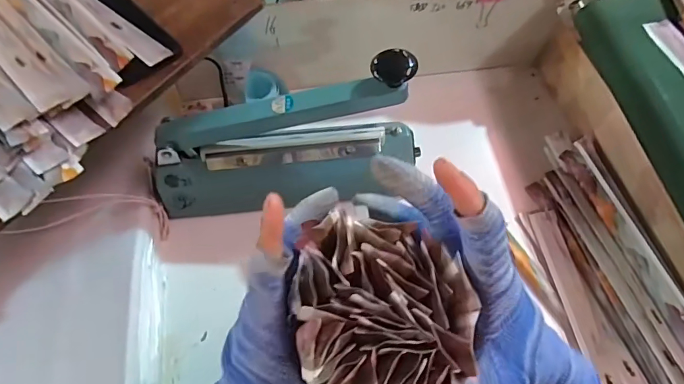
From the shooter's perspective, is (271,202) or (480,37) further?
(480,37)

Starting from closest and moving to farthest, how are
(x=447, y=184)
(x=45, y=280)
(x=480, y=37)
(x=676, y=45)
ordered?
(x=447, y=184) → (x=45, y=280) → (x=676, y=45) → (x=480, y=37)

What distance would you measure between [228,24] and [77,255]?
1.018 ft

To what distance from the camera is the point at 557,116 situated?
2.122ft

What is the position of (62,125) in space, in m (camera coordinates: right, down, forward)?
(-0.260, -0.062, 0.398)

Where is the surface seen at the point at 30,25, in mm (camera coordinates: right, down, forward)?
(-318, -170, 439)

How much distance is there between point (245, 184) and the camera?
1.723 ft

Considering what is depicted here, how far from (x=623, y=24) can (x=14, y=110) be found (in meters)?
0.672

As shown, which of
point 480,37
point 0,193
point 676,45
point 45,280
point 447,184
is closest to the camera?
point 447,184

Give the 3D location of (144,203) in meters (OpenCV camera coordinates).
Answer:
(-0.232, 0.014, 0.504)

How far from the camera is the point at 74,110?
40.9 cm

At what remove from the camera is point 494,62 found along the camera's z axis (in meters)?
0.681

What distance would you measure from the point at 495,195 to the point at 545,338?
0.358m

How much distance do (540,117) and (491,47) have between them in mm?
130

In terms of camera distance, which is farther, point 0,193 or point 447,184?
point 0,193

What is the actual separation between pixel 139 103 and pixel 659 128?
21.48 inches

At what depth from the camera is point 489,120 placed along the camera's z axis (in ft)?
2.144

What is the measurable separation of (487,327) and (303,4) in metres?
0.481

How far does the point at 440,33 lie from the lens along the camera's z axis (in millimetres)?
613

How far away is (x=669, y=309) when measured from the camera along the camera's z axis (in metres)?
0.478

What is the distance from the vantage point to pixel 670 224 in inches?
19.80

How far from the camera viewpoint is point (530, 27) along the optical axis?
65.3cm

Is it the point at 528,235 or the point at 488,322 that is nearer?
the point at 488,322
